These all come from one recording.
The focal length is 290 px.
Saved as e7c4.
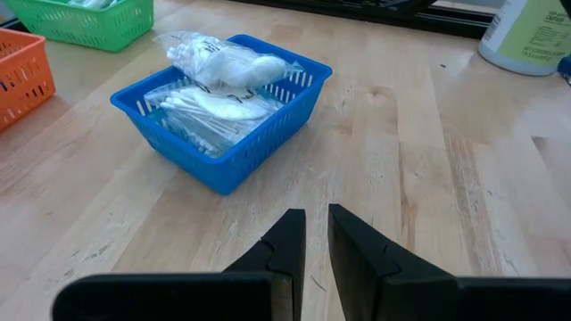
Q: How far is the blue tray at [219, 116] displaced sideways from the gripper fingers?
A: 61 mm left
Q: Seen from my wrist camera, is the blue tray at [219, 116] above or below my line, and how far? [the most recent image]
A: 16 mm up
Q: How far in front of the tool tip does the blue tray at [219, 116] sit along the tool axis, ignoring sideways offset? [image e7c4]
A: 114 mm
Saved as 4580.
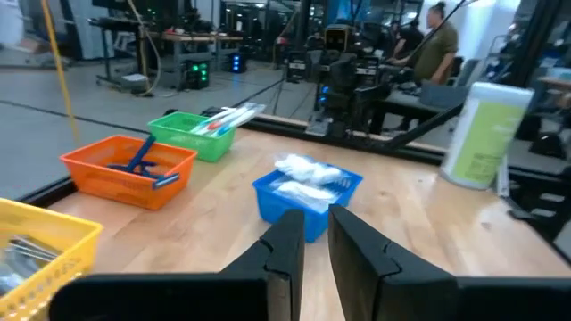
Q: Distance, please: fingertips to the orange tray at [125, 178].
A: 345 mm
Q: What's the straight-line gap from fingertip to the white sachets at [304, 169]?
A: 294 mm
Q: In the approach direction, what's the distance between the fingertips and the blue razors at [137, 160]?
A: 321 mm
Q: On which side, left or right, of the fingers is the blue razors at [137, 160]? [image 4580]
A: Left
